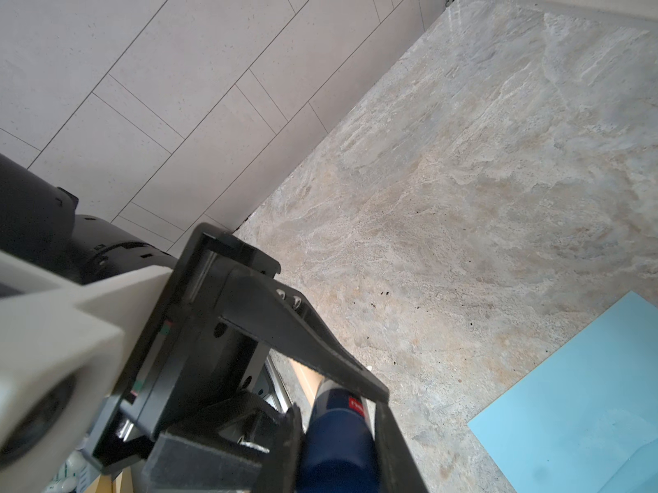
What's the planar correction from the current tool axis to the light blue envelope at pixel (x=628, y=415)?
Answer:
right: 10.9 inches, down: 5.9 inches
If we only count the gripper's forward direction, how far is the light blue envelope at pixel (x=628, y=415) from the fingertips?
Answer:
about 4.4 inches
